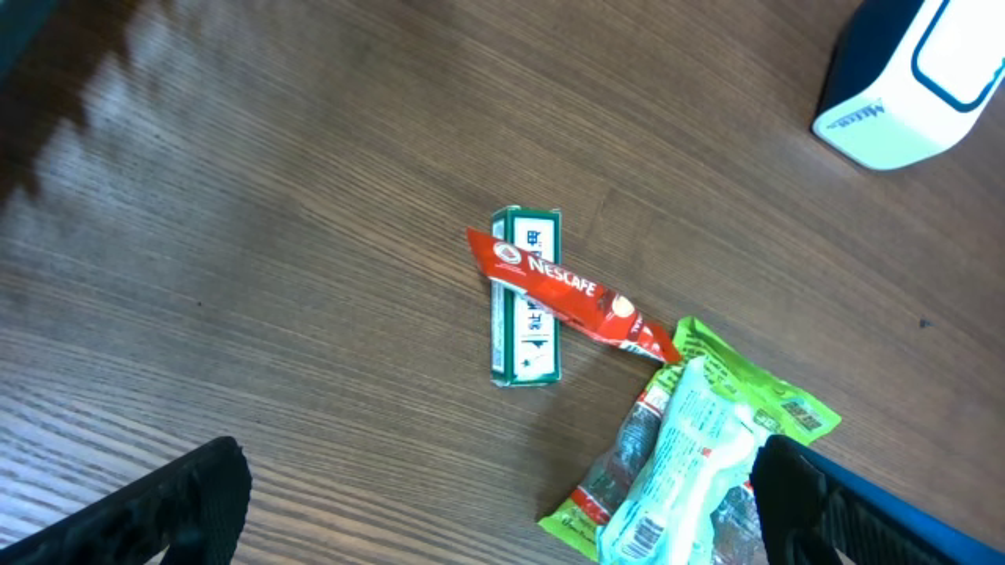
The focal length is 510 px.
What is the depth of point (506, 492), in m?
0.30
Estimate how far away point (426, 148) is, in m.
0.29
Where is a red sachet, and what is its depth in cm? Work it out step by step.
Pixel: (588, 305)
Endpoints: (561, 319), (582, 278)
Apparent size = √((582 - 561)² + (319 - 278)²) = 46 px
Actual size ≈ 2.5 cm
Distance = focal length · actual size / apparent size = 510 · 2.5 / 46 = 27.7 cm
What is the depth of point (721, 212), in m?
0.35
